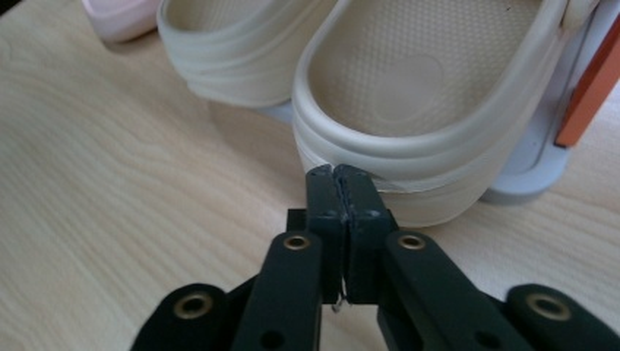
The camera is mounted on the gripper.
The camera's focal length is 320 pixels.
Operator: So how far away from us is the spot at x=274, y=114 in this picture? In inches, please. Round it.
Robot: I'd estimate 8 in.
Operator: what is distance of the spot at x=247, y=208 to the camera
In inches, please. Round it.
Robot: The spot at x=247, y=208 sits about 7 in away.
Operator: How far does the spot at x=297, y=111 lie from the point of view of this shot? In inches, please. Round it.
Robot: Roughly 4 in.
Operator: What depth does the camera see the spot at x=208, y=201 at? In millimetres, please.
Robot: Its depth is about 175 mm.
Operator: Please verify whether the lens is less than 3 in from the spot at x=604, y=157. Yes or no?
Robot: no
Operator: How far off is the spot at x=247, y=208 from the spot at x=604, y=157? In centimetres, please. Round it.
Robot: That's roughly 17 cm.
